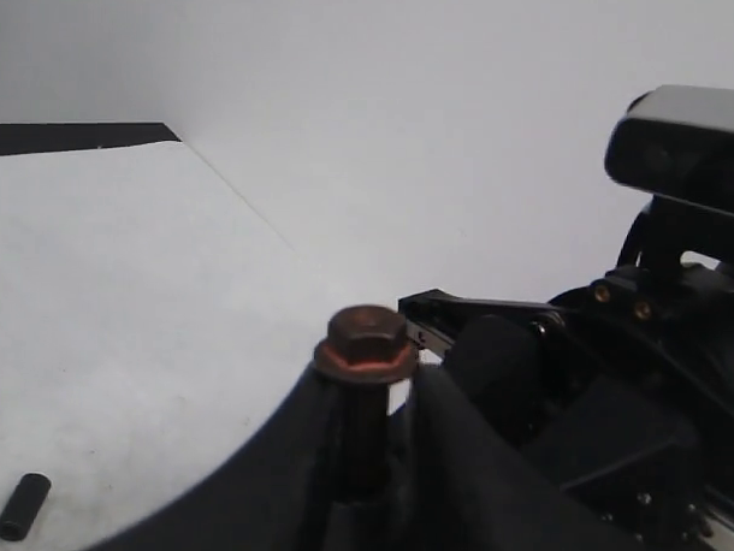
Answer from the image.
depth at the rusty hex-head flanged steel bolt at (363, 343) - 10.3 cm
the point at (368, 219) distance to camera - 75.3 cm
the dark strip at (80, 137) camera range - 65.1 cm
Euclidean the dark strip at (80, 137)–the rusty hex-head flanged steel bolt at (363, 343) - 65.2 cm
